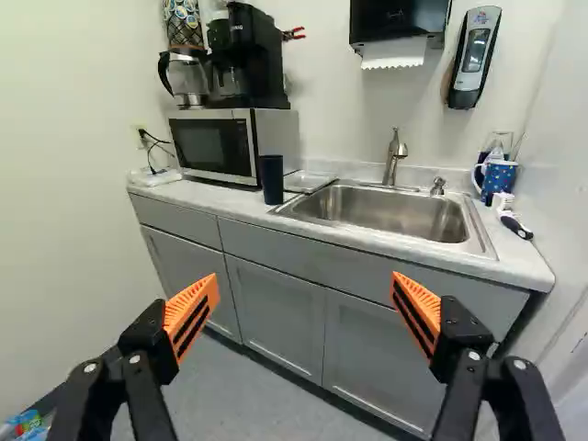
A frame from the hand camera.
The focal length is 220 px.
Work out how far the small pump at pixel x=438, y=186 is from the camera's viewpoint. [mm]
The small pump at pixel x=438, y=186 has a depth from the camera of 826 mm.

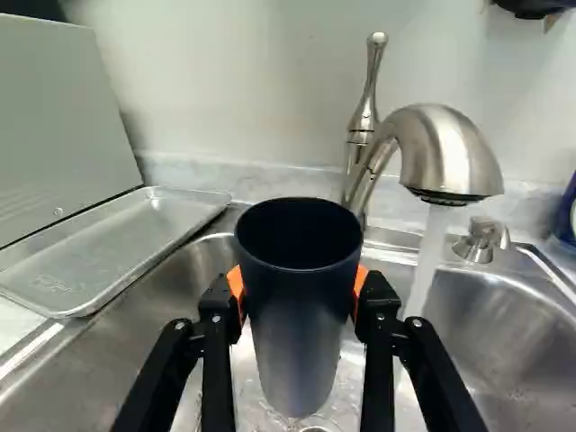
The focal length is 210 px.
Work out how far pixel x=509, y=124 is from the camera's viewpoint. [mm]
Pixel x=509, y=124 has a depth from the camera of 330 mm.

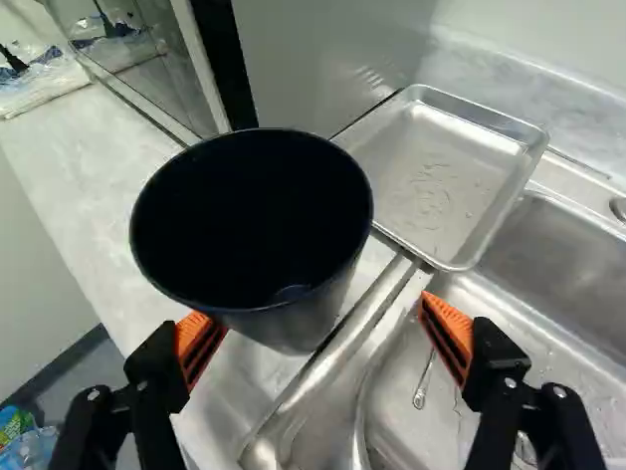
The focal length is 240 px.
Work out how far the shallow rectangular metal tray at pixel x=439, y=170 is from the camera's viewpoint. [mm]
The shallow rectangular metal tray at pixel x=439, y=170 has a depth from the camera of 333 mm.

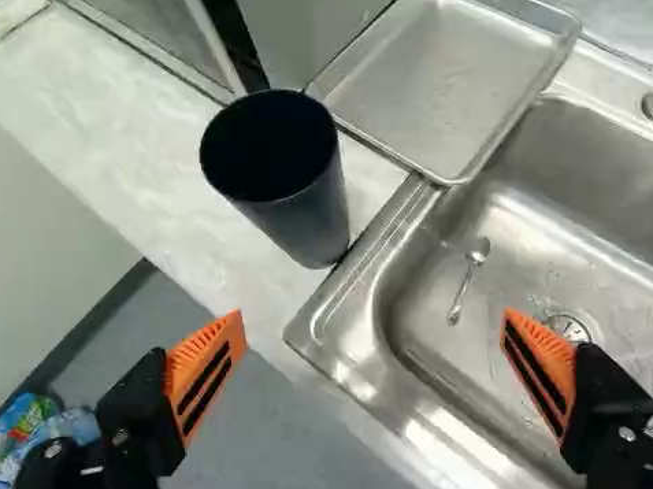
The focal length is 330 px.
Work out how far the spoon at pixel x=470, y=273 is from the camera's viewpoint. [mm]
The spoon at pixel x=470, y=273 has a depth from the camera of 524 mm.

